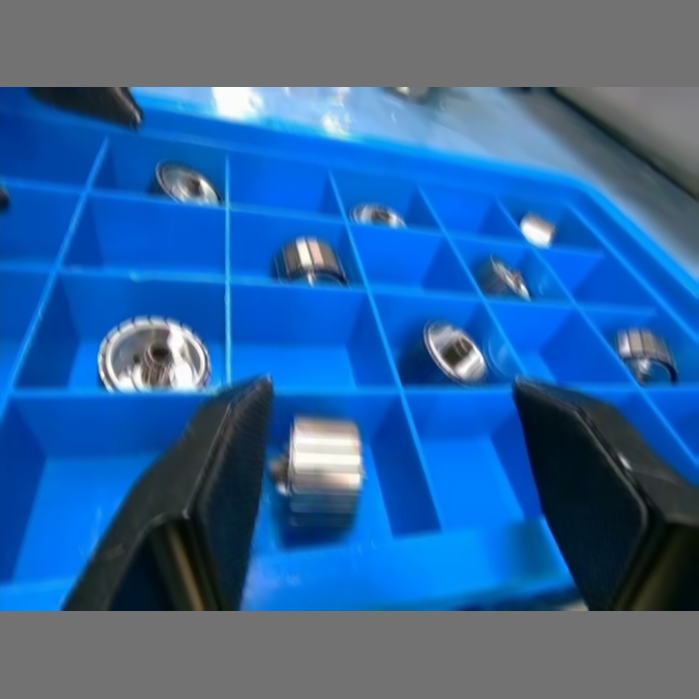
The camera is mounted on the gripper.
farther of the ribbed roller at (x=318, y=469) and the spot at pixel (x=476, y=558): The ribbed roller at (x=318, y=469)
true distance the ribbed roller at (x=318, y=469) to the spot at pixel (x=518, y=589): 57 mm
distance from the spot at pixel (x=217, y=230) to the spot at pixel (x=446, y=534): 161 mm
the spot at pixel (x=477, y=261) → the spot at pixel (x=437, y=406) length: 118 mm
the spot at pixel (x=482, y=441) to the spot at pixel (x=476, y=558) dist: 89 mm
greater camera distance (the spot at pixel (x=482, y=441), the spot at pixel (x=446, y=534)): The spot at pixel (x=482, y=441)
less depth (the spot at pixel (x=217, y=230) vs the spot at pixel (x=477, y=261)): The spot at pixel (x=217, y=230)
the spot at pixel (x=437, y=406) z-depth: 153 mm
